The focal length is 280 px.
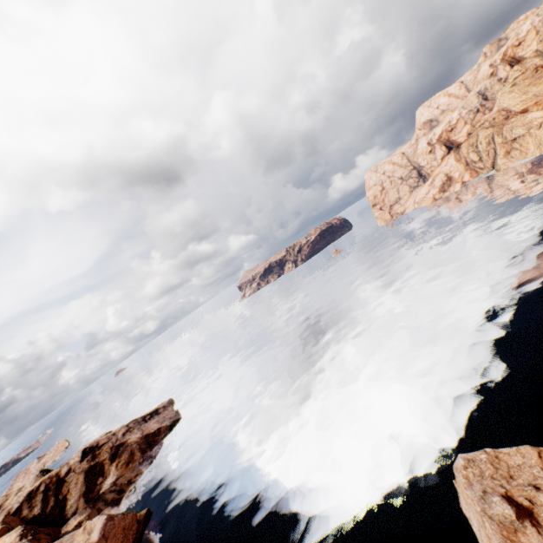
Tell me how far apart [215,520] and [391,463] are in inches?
956

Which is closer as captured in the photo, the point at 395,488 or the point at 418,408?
the point at 395,488

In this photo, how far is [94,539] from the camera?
35.1m

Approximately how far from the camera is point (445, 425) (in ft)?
93.5

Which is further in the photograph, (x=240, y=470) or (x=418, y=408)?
(x=240, y=470)

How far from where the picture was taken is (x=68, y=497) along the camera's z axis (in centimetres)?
6286

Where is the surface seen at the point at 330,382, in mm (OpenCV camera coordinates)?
(10082, 19239, 47464)

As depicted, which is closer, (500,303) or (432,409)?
(432,409)

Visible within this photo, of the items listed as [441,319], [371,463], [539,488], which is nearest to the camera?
[539,488]

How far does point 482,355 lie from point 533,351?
4.75 metres

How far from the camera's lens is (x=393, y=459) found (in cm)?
2869

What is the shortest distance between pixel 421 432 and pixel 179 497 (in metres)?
39.4

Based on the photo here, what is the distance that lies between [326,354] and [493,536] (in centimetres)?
3942

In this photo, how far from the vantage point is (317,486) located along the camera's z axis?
3133 centimetres

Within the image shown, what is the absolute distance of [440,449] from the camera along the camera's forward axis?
26.6 metres

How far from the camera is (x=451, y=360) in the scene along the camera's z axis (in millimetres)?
35667

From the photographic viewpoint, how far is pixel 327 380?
160 ft

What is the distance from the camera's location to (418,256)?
245ft

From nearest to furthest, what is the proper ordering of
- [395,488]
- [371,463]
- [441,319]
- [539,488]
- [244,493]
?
1. [539,488]
2. [395,488]
3. [371,463]
4. [244,493]
5. [441,319]

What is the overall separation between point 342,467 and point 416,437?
355 inches

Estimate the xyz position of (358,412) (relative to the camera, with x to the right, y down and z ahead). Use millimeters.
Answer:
(11816, 19153, 37382)

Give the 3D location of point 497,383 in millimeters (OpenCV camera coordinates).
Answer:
(23879, 11942, 29052)

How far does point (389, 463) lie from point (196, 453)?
39515 millimetres
